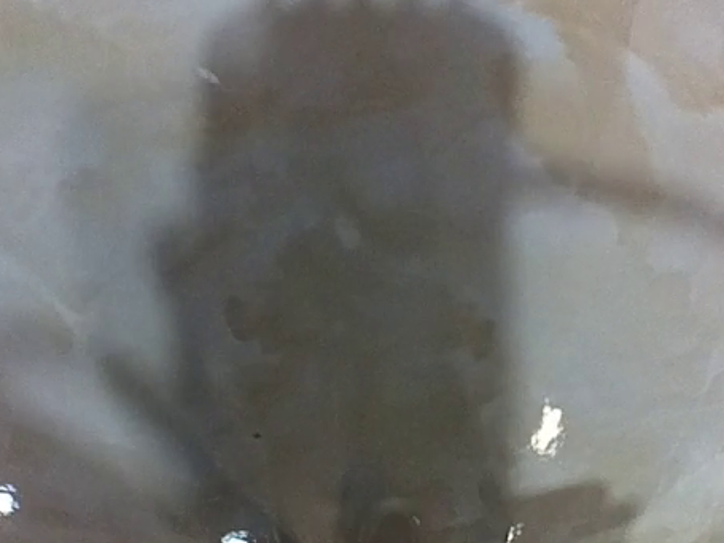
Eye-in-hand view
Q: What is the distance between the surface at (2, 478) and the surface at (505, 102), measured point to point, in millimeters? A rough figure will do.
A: Approximately 103 mm.
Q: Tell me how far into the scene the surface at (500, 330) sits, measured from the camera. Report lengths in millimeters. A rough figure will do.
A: Approximately 73 mm.
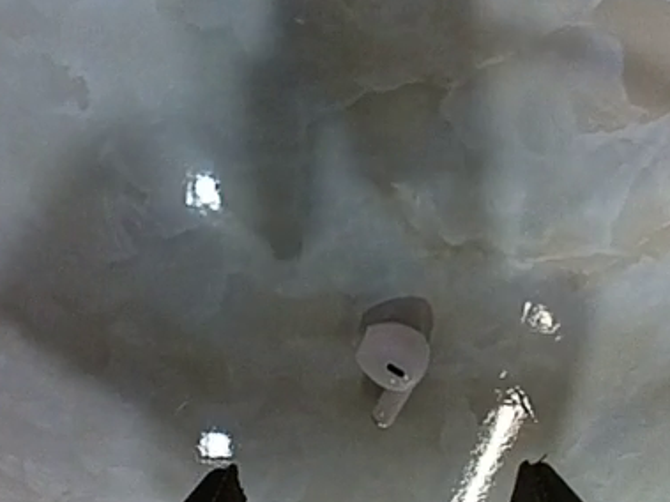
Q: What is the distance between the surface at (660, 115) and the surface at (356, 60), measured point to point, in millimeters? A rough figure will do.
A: Approximately 67 mm.
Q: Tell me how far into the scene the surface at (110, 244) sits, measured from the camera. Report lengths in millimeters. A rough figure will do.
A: Approximately 127 mm.
